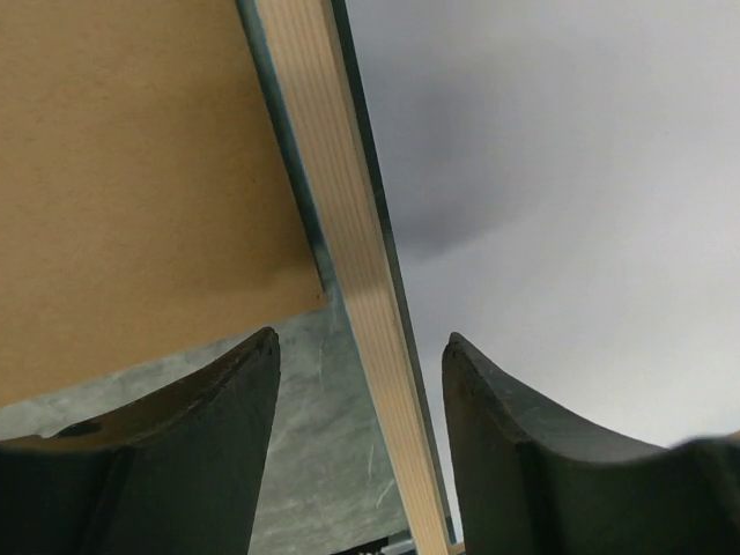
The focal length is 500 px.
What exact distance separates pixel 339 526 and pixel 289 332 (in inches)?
5.19

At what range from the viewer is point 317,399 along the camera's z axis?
0.680ft

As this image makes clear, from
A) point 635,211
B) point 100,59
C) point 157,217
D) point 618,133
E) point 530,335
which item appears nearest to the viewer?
point 100,59

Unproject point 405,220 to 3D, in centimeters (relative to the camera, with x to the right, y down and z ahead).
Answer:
(1.2, -2.0, 17.4)

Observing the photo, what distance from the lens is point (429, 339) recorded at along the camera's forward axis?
0.674ft

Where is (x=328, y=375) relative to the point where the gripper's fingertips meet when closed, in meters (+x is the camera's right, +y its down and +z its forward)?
(-0.014, 0.021, 0.053)

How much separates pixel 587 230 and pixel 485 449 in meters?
0.137

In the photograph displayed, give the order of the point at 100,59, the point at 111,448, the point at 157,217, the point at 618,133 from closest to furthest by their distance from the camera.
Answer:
the point at 111,448, the point at 100,59, the point at 157,217, the point at 618,133

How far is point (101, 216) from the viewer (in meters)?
0.145

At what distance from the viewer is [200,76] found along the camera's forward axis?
132mm

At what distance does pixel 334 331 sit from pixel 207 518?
107 mm

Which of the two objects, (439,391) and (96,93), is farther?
(439,391)

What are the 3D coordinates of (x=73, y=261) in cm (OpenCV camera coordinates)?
(-8.9, -0.5, 15.0)

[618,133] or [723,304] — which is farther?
[723,304]

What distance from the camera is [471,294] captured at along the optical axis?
199mm

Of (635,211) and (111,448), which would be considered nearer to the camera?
(111,448)

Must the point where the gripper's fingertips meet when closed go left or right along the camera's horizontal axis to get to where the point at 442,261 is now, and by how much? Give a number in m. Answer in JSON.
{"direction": "right", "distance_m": 0.030}

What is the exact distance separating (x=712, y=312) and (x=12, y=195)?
294mm

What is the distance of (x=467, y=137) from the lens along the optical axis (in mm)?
163

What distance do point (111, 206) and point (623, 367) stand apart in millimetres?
238

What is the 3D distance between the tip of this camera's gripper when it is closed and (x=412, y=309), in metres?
0.050

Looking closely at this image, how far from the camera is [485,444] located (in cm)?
8.8

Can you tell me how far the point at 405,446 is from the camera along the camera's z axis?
20.5 cm

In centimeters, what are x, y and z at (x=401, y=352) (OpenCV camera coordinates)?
(1.2, 2.7, 17.9)

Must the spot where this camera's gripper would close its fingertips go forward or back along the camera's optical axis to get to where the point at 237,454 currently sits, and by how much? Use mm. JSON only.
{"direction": "back", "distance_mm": 45}

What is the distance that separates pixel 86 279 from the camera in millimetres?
154
